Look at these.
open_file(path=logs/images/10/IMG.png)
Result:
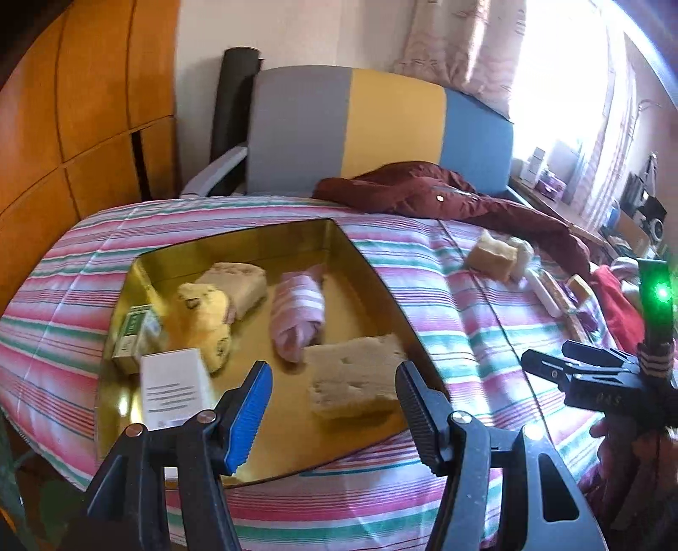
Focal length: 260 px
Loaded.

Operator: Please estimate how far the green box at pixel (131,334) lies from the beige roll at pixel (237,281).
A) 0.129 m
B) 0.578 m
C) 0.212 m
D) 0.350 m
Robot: A
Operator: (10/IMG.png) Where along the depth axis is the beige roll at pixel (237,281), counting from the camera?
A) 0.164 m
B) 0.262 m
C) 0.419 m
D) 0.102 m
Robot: B
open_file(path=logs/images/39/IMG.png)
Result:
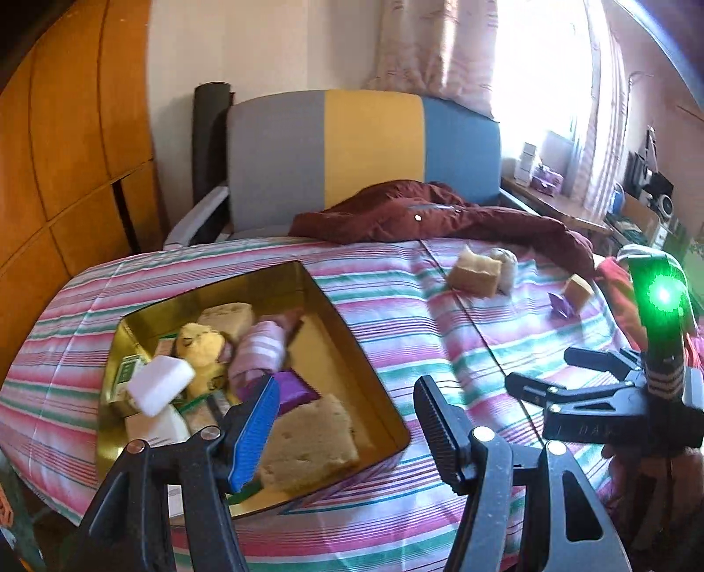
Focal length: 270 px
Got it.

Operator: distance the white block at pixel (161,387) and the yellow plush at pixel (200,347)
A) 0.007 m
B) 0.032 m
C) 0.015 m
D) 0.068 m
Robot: D
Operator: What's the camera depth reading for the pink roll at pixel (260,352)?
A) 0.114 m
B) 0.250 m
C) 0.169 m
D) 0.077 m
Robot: B
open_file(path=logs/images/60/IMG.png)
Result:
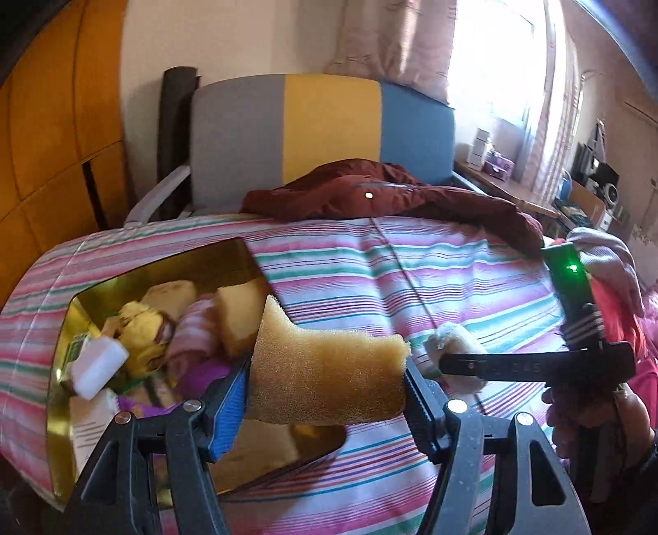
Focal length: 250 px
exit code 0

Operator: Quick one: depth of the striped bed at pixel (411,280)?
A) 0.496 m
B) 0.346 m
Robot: B
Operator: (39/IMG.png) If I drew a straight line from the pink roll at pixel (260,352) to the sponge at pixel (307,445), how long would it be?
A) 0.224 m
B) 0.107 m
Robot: B
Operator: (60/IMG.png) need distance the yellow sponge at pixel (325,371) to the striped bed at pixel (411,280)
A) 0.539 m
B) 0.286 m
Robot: B
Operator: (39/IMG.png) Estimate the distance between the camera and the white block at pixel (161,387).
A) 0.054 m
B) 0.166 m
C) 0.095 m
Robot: B
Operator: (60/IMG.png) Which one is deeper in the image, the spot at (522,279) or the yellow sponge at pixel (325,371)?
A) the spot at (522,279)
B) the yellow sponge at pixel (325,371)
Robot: A
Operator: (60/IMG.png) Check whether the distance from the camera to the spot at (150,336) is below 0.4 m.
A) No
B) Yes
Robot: B
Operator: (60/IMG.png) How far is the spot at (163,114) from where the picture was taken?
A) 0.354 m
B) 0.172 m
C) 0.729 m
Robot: C
